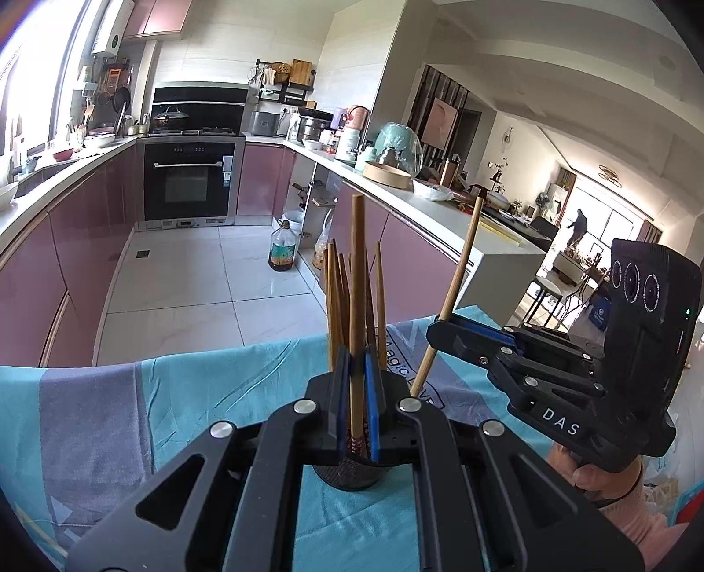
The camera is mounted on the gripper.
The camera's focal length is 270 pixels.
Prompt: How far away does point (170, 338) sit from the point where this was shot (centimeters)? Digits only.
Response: 109.3

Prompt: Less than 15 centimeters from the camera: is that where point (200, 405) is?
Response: No

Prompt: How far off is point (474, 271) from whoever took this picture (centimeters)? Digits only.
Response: 71.0

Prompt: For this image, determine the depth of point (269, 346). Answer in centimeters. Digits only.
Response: 35.2

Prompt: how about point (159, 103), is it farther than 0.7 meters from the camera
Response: Yes

